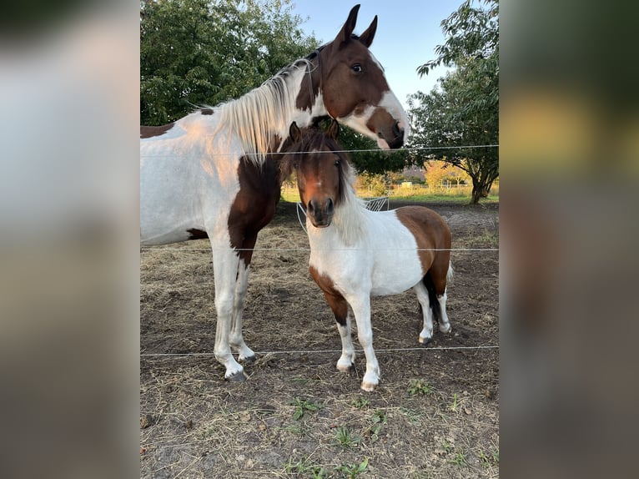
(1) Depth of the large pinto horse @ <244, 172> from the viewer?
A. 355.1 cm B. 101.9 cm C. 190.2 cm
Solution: C
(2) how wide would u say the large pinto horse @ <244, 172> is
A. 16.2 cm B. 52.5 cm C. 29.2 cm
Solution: B
